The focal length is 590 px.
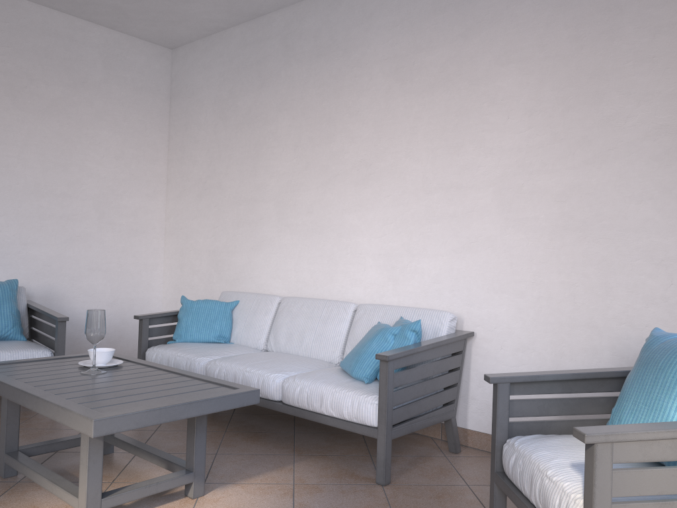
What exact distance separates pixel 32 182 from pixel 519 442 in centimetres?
400

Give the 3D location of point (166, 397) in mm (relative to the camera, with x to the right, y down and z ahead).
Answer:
(-657, 548, 2245)

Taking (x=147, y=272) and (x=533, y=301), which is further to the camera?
(x=147, y=272)

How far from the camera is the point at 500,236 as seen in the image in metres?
3.20

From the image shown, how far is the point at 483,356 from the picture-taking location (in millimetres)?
3237

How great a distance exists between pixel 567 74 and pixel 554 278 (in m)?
1.04

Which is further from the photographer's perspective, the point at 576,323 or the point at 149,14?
the point at 149,14

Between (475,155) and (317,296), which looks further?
(317,296)

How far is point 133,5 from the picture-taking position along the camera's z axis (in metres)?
4.44

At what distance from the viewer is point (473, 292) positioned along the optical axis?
3290mm

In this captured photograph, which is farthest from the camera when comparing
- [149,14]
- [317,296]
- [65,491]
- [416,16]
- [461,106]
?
[149,14]

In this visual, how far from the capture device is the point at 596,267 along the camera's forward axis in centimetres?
286

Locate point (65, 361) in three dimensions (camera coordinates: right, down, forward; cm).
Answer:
(-136, 53, 292)

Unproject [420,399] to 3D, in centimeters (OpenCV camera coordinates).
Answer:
(40, 72, 288)

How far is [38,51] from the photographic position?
4.49 meters

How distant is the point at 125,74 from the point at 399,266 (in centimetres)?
307

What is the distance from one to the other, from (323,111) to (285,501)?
2.61m

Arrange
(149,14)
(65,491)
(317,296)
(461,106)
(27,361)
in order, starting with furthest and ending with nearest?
1. (149,14)
2. (317,296)
3. (461,106)
4. (27,361)
5. (65,491)

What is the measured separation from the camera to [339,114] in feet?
13.1

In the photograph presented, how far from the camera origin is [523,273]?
10.2ft

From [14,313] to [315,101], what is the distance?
2.51 meters

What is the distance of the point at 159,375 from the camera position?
2653 millimetres

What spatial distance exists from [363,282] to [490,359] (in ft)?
3.21
